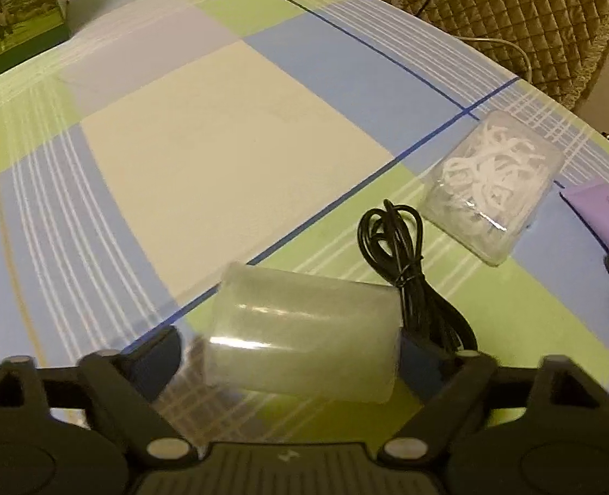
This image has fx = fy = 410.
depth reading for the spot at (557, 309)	0.178 m
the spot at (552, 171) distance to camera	0.203 m
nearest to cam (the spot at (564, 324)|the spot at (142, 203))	The spot at (564, 324)
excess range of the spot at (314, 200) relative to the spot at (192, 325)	0.036 m
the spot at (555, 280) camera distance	0.186 m
